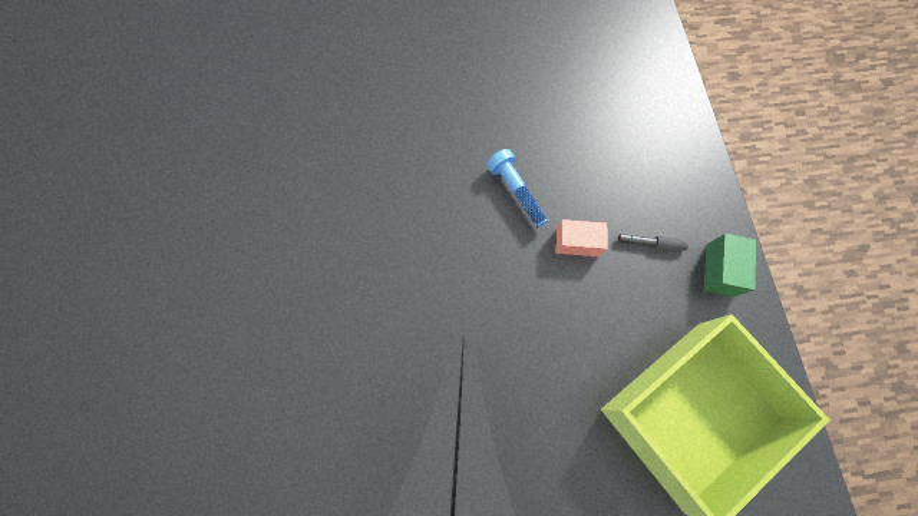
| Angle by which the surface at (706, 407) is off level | 0 deg |
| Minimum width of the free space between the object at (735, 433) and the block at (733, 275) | 2.7cm |
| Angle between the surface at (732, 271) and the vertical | 90 deg |
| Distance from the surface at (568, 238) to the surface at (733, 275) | 12.4cm |
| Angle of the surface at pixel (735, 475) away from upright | 0 deg |
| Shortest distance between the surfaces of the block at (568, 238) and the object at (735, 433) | 8.8cm |
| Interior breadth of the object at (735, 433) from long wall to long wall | 8.0cm |
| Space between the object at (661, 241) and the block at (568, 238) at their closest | 1.5cm |
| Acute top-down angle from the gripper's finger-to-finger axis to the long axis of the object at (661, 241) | 6 deg |
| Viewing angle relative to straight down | 17 deg |
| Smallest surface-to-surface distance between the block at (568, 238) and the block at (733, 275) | 8.5cm |
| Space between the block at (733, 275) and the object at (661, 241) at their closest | 1.8cm |
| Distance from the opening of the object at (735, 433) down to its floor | 4.0cm |
